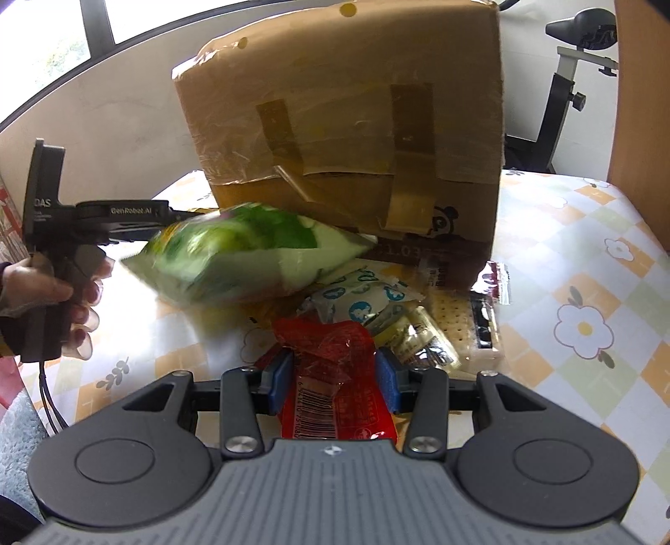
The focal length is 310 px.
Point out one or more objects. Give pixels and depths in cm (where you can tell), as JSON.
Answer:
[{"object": "cracker pack", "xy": [461, 327], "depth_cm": 18.7}, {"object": "blurred green bag", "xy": [251, 256]}, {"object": "checked floral tablecloth", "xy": [586, 273], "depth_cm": 22.2}, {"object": "red snack packet", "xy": [331, 377], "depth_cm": 13.0}, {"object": "exercise bike", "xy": [552, 112], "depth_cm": 61.6}, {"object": "box", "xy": [344, 138], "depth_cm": 21.5}]

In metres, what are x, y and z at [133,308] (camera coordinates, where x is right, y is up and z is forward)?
(-0.234, -0.035, 0.313)

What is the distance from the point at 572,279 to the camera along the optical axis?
221 millimetres

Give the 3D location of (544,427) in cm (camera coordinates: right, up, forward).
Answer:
(4.8, -3.4, 5.4)

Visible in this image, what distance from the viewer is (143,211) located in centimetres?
20.6

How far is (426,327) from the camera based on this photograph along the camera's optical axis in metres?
0.191

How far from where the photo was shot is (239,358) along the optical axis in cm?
23.2

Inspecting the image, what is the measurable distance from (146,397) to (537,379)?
8.30 inches

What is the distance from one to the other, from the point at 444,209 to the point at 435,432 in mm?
195

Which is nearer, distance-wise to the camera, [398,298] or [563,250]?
[398,298]

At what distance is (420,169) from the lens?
208 millimetres

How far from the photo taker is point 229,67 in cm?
20.0

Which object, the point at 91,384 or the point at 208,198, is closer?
the point at 91,384

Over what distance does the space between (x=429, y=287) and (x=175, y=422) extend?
195 mm

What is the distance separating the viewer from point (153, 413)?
0.201 ft

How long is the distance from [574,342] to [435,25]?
0.232m

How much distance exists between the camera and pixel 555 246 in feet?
0.839
